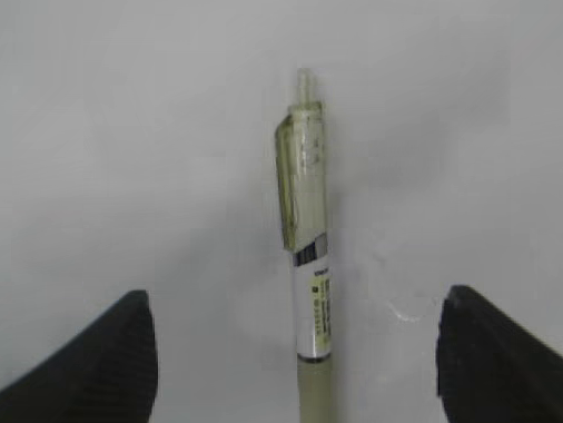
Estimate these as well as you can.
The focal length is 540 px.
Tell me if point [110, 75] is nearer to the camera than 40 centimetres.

Yes

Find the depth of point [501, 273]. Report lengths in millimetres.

183

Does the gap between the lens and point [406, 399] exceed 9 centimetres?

Yes

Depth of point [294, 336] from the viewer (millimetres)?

194

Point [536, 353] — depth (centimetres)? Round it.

9

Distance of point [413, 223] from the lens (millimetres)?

183

